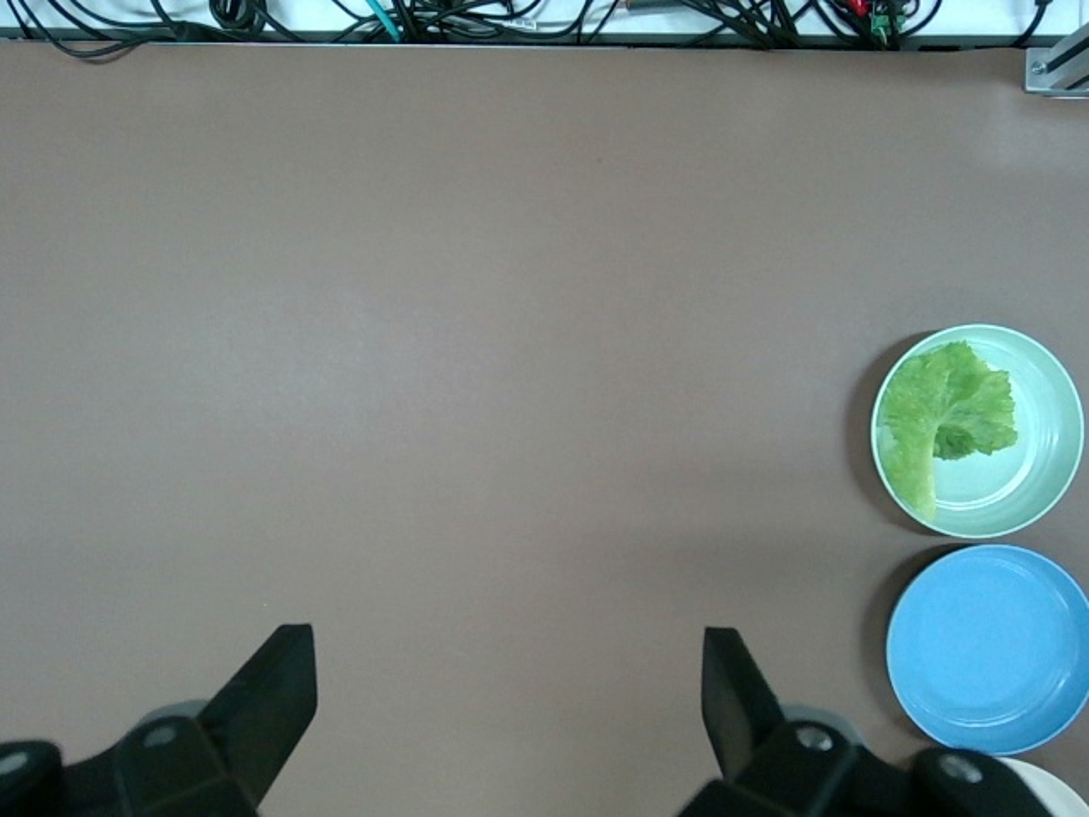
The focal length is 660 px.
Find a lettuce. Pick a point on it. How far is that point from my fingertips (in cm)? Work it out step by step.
Where the fingertips would meet: pixel (508, 665), depth ≈ 16.4 cm
Lettuce: pixel (946, 404), depth ≈ 60.6 cm
Ahead = object depth − fingertip depth = 60.6 − 16.4 = 44.2 cm
Right of the fingertips ≈ 37.8 cm
Down from the fingertips ≈ -7.3 cm
Distance = √(ahead² + right² + down²) = √(44.2² + 37.8² + (-7.3)²) = 58.6 cm
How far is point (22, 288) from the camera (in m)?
0.628
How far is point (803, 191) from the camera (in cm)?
62.9
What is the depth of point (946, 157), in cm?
62.9
